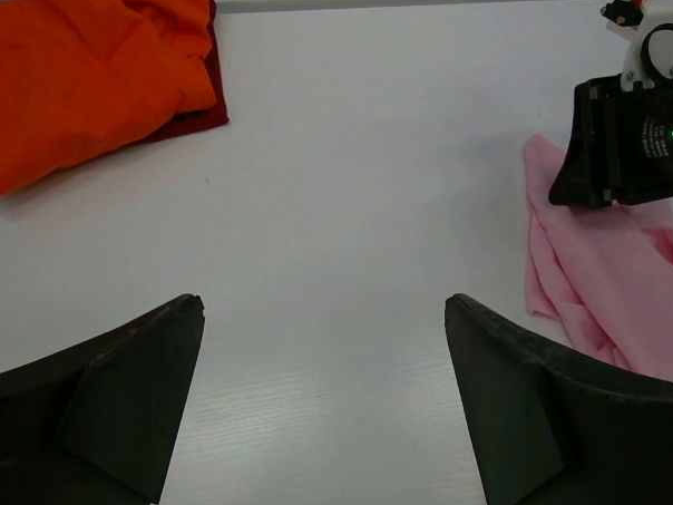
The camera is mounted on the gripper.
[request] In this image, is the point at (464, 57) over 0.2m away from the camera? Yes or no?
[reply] yes
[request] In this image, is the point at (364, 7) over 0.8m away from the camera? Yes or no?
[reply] no
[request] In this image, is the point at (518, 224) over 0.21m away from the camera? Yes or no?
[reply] yes
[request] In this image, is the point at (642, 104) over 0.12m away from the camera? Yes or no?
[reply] yes
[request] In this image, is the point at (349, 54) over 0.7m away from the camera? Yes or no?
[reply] no
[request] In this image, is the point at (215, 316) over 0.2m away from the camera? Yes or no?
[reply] yes
